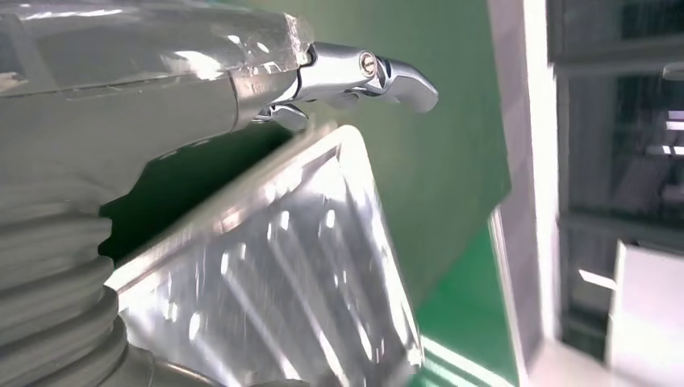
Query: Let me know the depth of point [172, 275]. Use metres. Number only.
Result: 0.241
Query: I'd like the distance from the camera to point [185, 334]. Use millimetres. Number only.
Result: 254
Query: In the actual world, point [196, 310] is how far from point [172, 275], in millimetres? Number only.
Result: 36
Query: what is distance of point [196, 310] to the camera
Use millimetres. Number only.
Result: 257
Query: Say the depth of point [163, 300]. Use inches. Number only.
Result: 9.4
